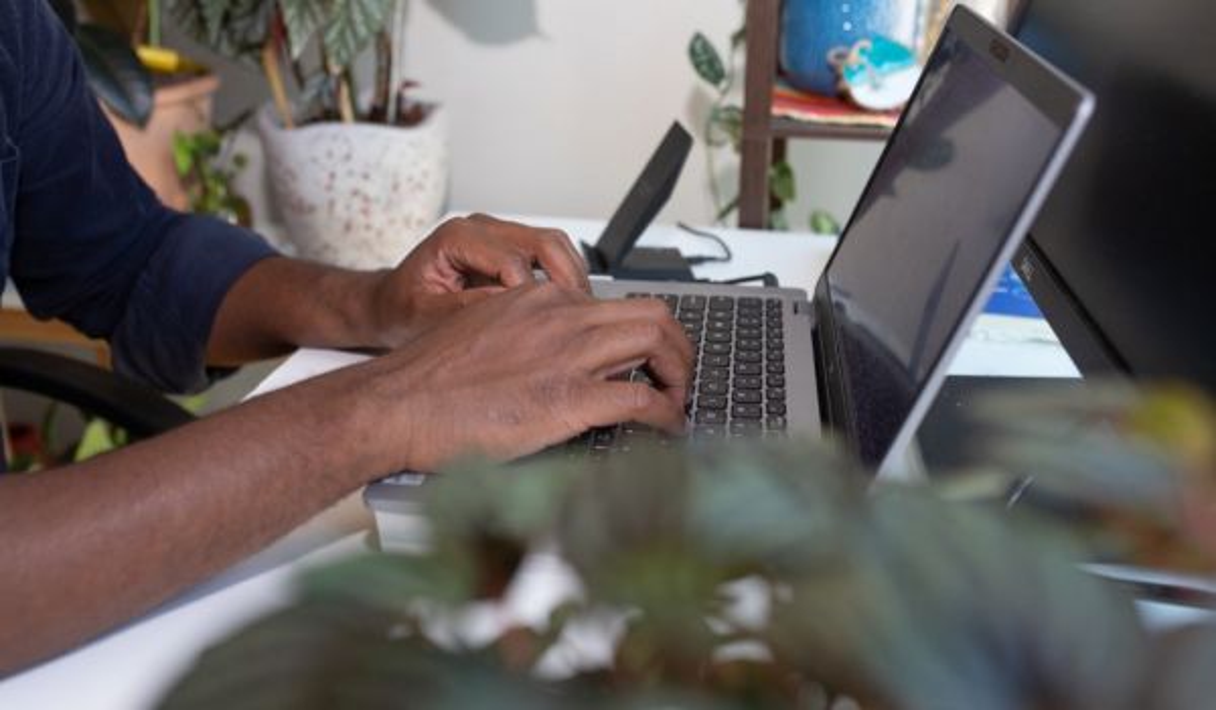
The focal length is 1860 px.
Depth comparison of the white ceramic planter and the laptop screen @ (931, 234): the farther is the white ceramic planter.
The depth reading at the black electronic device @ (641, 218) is 1362 mm.
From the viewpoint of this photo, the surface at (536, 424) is 942 mm away.
